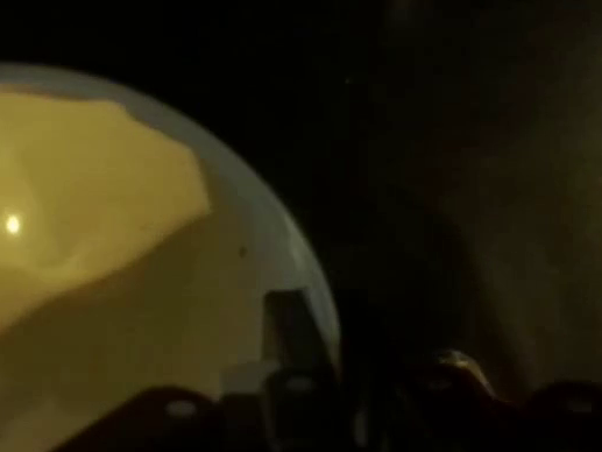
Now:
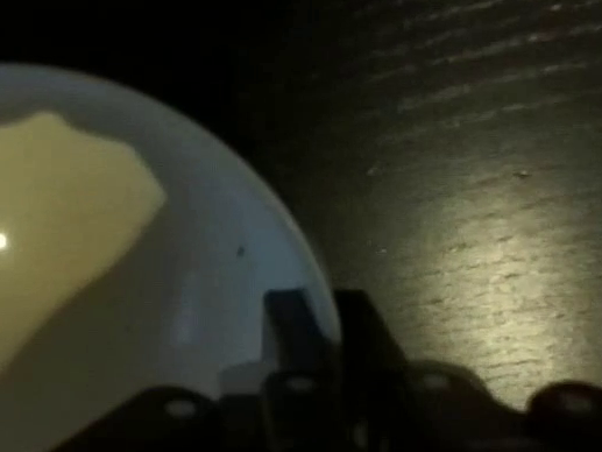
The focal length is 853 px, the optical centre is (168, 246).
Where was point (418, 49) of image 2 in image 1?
out of view
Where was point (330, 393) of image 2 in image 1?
on the gripper
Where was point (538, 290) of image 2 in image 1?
out of view
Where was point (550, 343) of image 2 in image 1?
out of view
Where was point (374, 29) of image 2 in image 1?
out of view
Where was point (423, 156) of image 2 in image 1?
out of view
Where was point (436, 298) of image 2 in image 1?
out of view
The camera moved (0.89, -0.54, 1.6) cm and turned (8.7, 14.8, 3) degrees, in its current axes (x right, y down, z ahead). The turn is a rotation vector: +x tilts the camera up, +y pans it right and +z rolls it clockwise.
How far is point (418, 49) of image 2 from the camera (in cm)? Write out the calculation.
Same point in image 1: out of view, so can't triangulate
Estimated depth ~ 20.9 cm
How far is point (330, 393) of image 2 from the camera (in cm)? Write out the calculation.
Same point in image 1: it moves with the camera, so can't triangulate
Estimated depth ~ 12.6 cm
